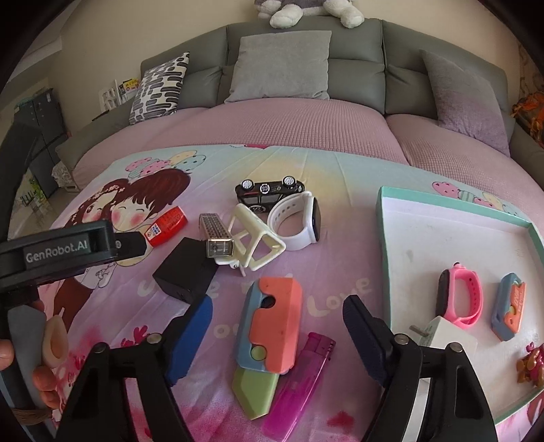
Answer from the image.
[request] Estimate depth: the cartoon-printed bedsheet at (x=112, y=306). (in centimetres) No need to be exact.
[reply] 16
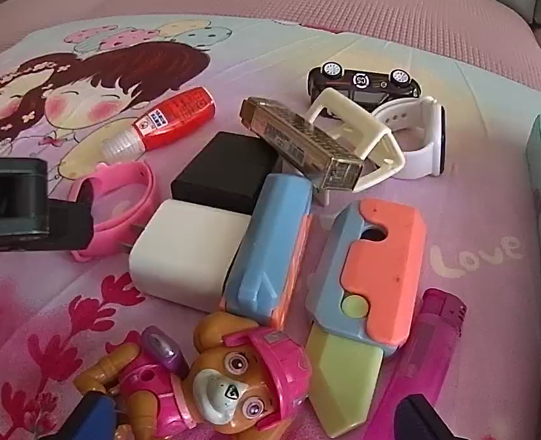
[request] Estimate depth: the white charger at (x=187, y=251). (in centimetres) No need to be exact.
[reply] 15
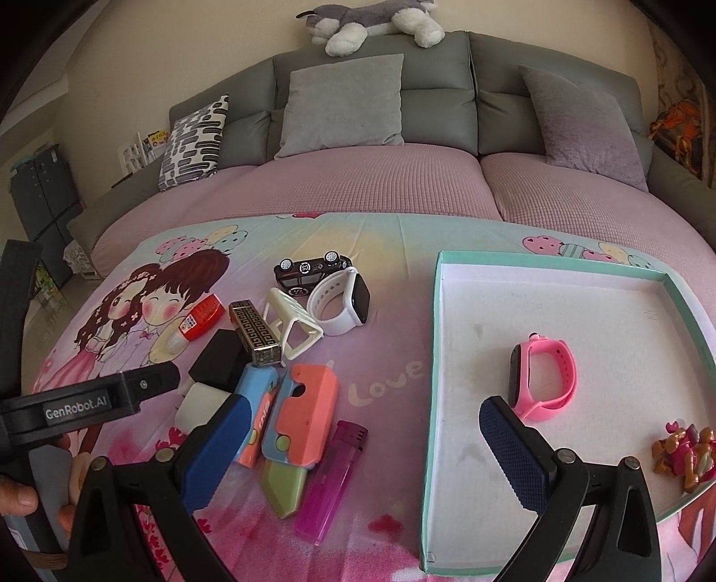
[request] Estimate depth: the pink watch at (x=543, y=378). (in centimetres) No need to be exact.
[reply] 16
